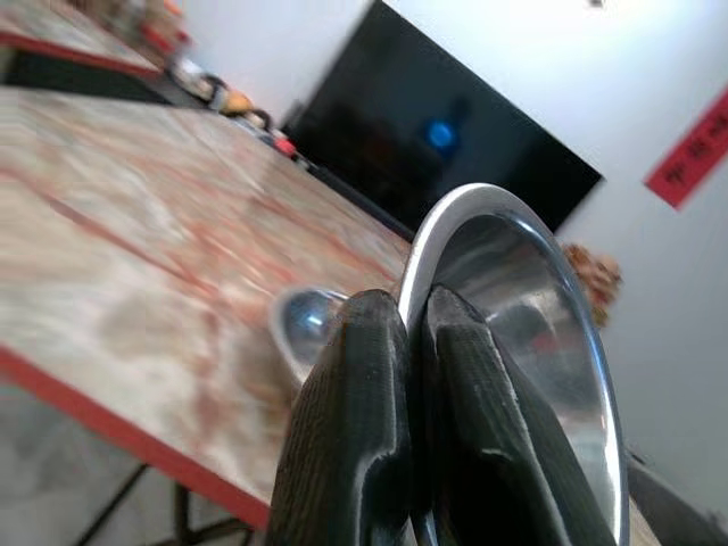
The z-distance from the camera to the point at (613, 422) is 16.7 centimeters.
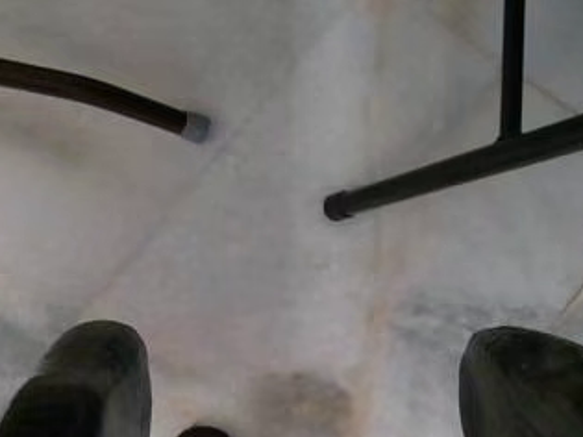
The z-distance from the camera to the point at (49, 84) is 57.9 centimeters.
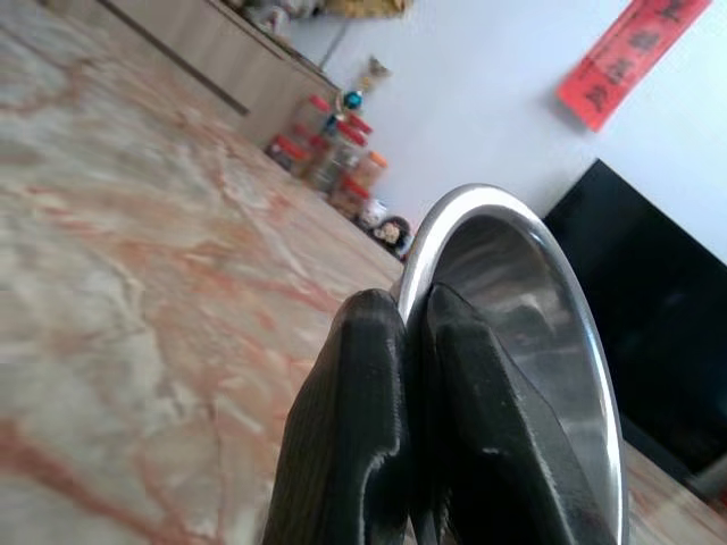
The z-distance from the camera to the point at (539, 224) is 15.8 centimeters.
